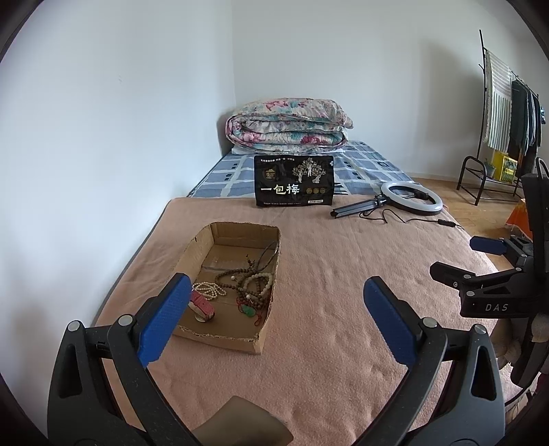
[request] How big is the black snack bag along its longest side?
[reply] 235 millimetres
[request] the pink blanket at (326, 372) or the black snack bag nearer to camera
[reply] The pink blanket
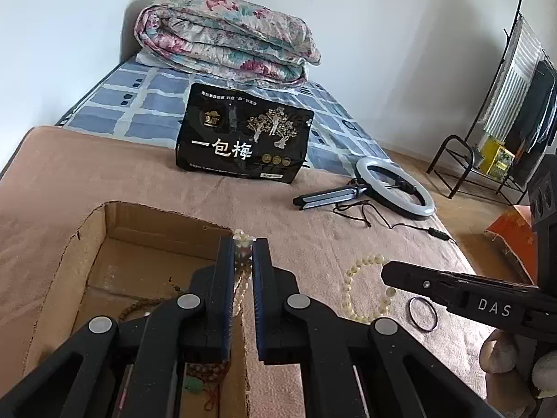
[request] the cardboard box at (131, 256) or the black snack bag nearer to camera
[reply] The cardboard box
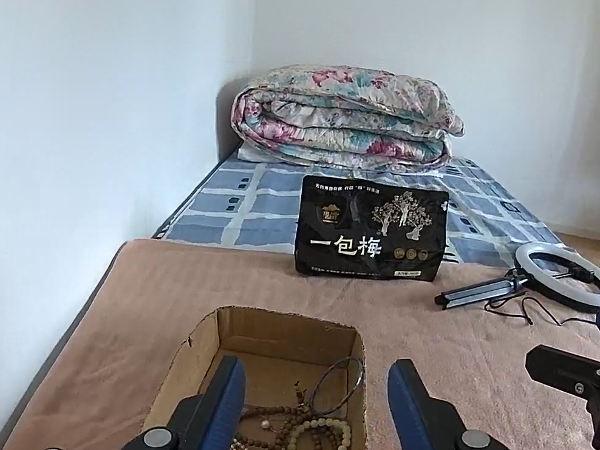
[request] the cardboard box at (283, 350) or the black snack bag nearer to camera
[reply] The cardboard box
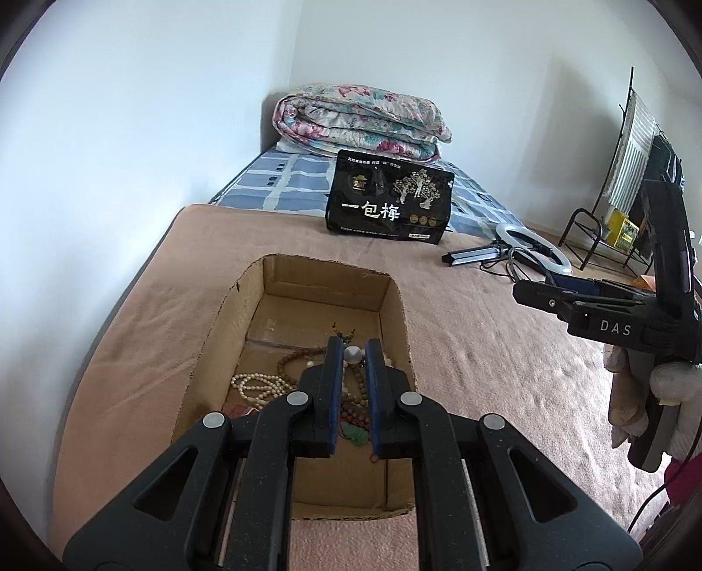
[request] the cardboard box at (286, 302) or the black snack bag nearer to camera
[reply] The cardboard box
